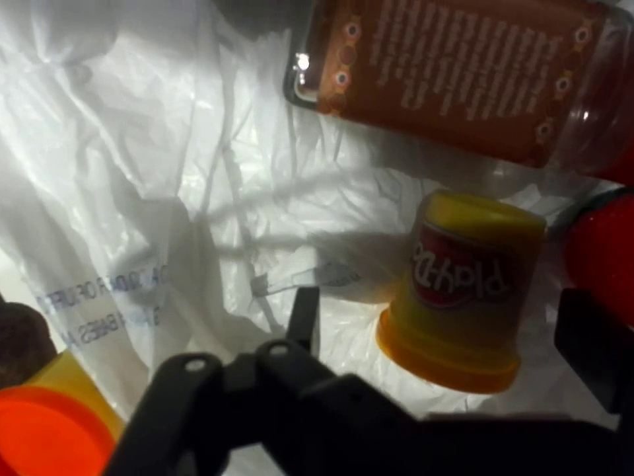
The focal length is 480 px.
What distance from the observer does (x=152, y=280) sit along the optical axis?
15.9 centimetres

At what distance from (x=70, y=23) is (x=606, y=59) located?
0.150 m

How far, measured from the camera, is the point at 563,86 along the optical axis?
11.9 cm

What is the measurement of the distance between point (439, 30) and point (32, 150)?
5.03 inches

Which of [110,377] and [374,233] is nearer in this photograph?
[110,377]

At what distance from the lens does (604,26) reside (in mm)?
118

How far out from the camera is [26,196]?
159 mm

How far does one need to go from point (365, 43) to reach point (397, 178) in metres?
0.061

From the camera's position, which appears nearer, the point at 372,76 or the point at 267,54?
the point at 372,76

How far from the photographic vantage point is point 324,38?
0.122 meters

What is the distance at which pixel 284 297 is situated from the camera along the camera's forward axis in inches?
7.59

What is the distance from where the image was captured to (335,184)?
0.175m

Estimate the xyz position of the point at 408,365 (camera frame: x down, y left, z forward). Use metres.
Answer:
(0.043, -0.031, 0.162)

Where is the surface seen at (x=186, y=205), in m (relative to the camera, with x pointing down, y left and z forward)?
(-0.011, 0.044, 0.169)

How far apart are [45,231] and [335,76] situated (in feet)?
0.341

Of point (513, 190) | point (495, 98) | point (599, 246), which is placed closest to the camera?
point (495, 98)

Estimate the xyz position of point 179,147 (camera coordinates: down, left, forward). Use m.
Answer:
(-0.030, 0.046, 0.166)

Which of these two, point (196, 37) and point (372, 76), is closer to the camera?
point (372, 76)

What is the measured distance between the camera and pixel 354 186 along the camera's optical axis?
17.5cm

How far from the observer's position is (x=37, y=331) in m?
0.217

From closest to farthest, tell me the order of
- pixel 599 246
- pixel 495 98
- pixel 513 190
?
pixel 495 98 < pixel 599 246 < pixel 513 190

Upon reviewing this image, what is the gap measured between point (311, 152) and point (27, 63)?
0.090 meters

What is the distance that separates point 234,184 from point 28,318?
0.377 ft
